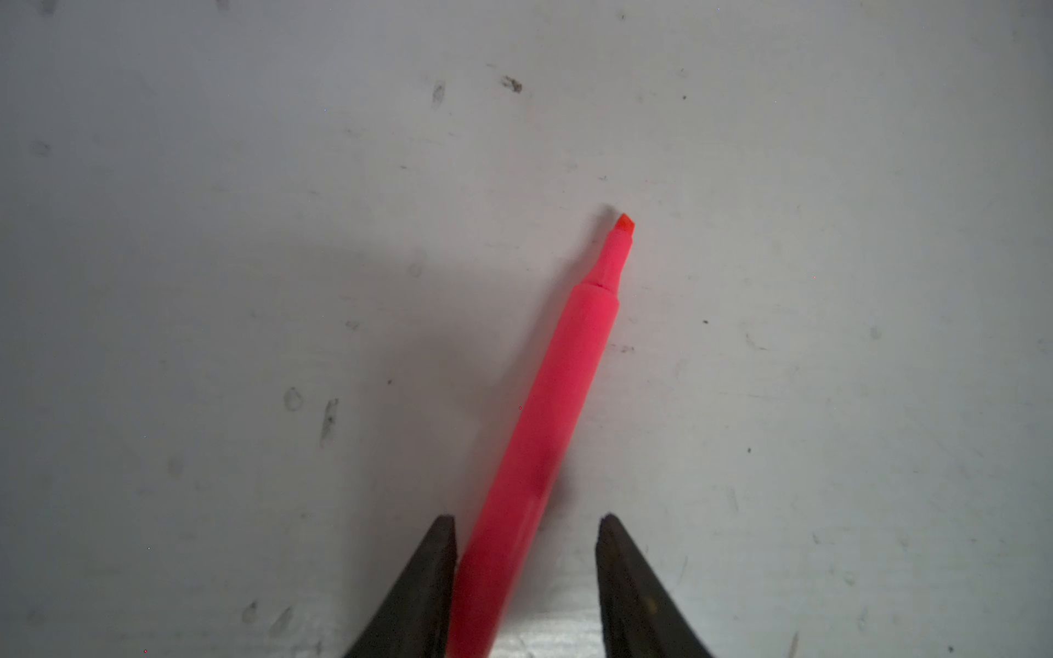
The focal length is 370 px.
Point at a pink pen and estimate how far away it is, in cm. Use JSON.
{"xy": [506, 526], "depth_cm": 9.1}
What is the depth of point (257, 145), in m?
0.101
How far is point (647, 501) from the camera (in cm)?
11.4
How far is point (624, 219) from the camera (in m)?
0.119
